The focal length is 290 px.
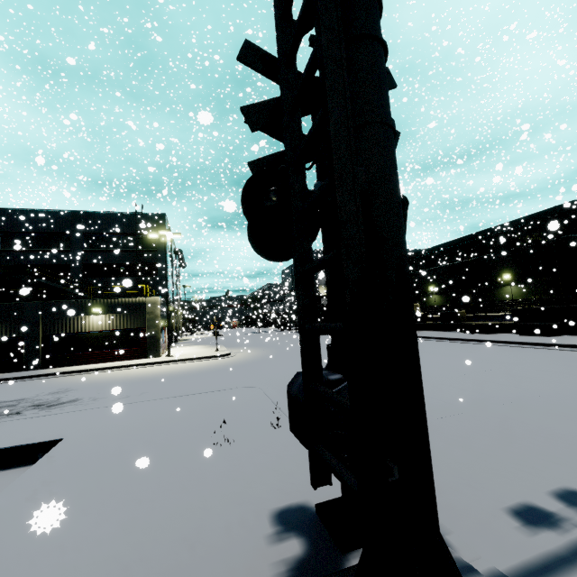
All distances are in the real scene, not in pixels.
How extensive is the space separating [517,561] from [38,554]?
5.08 m

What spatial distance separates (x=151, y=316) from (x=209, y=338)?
22493mm

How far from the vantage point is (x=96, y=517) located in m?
3.71

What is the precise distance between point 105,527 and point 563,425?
834cm

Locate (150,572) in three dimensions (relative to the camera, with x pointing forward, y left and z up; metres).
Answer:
(2.83, 1.36, -2.78)

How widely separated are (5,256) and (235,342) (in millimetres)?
24464

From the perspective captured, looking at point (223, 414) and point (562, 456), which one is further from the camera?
point (223, 414)

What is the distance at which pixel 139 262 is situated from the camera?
30672 millimetres

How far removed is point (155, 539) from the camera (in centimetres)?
326

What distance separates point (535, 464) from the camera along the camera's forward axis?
4.65 m

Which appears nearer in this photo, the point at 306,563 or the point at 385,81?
the point at 385,81

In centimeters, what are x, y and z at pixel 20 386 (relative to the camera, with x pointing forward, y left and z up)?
(1585, 1474, -537)

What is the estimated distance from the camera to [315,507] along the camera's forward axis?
351 centimetres

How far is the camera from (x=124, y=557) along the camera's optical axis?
9.91 ft

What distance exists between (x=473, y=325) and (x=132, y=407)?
938 inches

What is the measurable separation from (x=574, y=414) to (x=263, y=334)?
4664cm

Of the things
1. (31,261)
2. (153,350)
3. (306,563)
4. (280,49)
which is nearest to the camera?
(280,49)

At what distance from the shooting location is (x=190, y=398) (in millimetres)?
9477

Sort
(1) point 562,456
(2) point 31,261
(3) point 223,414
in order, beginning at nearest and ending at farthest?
(1) point 562,456 → (3) point 223,414 → (2) point 31,261

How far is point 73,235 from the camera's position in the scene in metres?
29.4

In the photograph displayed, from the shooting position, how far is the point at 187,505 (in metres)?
3.83

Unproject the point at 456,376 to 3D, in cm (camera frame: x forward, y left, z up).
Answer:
(1079, -629, -329)
